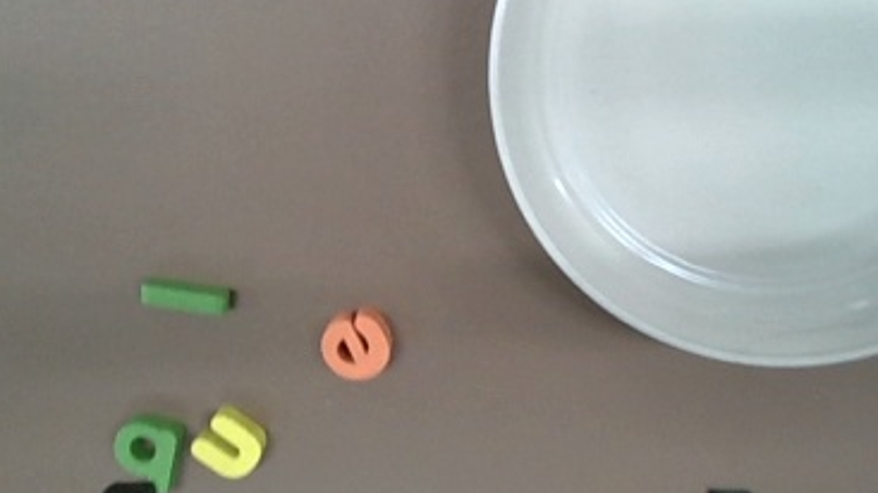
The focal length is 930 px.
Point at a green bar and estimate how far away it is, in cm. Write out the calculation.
Position in the image: (156, 290)
Opposite edges: (141, 290), (233, 303)
Apparent size = sqrt((233 - 141)^2 + (303 - 290)^2) = 93 px
Real size ≈ 3.4 cm
Distance = focal length * real size / apparent size = 930 * 3.4 / 93 = 34.0 cm
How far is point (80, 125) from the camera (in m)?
0.331
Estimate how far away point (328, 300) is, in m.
0.345
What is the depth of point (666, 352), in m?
0.344
